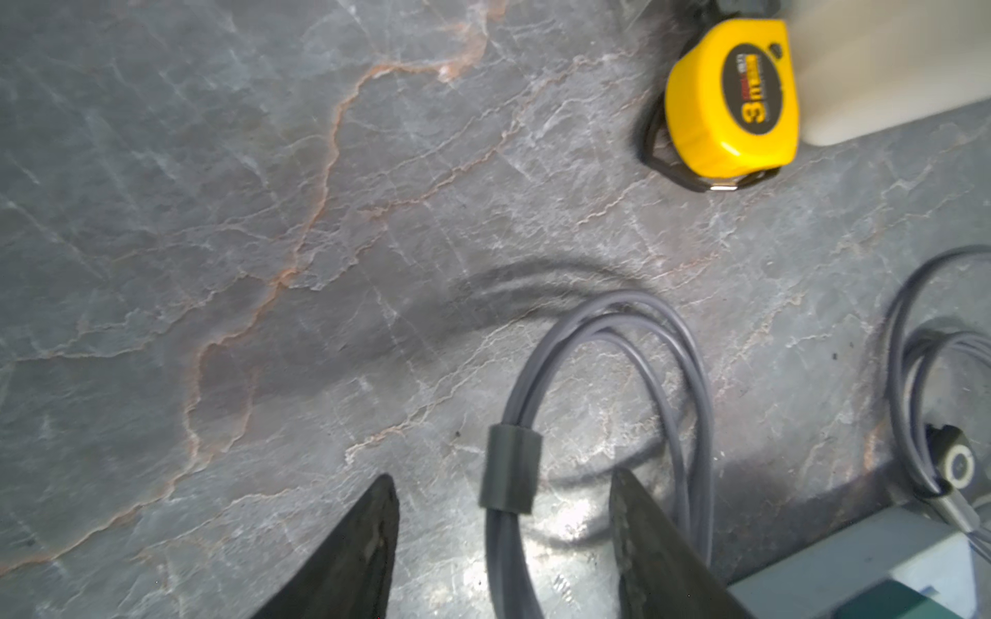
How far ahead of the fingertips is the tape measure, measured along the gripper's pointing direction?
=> 0.093 m in the pointing direction.
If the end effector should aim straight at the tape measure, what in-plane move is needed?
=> 0.090 m right and 0.090 m up, then it's aligned.
